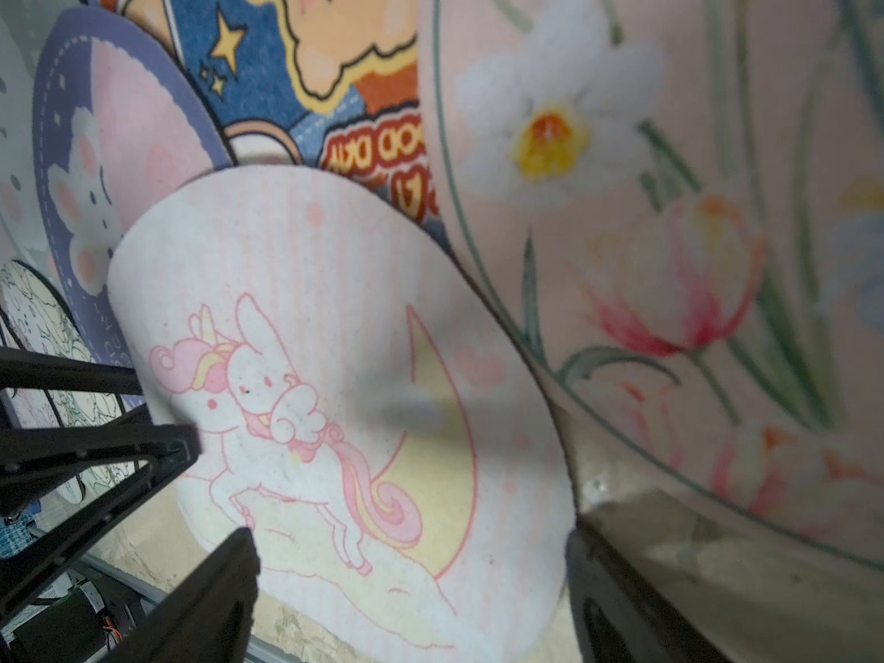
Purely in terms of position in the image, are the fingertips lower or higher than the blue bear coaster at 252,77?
lower
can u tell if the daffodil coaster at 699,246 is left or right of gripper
right
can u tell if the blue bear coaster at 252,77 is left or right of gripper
left
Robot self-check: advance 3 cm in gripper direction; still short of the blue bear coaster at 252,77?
yes
